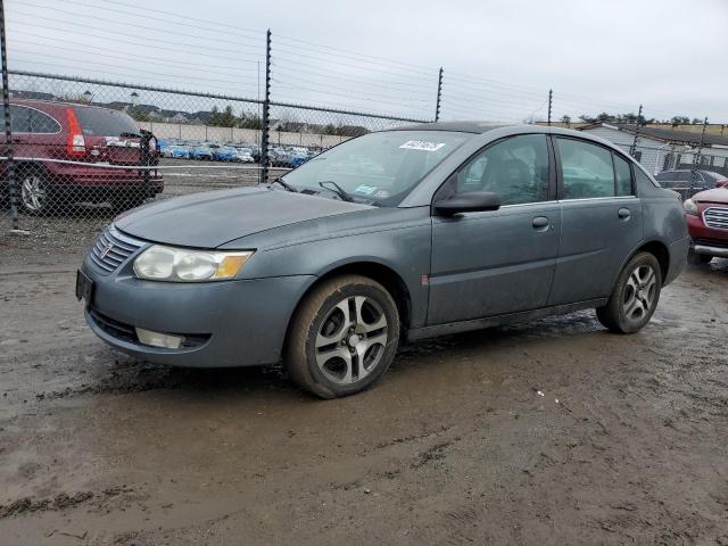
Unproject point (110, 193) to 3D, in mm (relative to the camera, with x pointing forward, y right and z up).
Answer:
(8680, -3460, 1081)

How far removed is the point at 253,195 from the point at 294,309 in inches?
41.5

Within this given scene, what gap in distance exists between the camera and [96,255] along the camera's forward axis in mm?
3641

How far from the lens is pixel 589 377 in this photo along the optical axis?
4.27 m

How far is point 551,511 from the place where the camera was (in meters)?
2.64

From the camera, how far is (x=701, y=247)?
887cm

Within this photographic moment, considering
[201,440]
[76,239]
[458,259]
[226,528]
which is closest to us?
[226,528]

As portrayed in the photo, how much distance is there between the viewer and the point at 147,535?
2332 millimetres

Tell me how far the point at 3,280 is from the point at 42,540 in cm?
426

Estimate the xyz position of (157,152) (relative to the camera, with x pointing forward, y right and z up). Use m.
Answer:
(9.19, -2.99, 1.74)

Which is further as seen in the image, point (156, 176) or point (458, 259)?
point (156, 176)

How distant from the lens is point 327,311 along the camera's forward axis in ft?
11.2

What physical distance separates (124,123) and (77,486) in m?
7.27

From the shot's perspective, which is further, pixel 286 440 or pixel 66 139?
pixel 66 139

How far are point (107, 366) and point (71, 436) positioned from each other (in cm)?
90

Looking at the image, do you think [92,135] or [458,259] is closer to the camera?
[458,259]

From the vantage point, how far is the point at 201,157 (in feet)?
55.6

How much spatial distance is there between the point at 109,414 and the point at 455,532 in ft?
6.07

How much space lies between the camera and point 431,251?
3777mm

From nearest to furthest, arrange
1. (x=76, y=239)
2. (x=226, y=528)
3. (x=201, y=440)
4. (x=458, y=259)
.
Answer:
(x=226, y=528)
(x=201, y=440)
(x=458, y=259)
(x=76, y=239)

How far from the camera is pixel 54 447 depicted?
9.49 ft

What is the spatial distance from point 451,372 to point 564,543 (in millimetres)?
1784

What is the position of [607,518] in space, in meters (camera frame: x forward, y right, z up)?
(2.62, 1.01, -1.01)
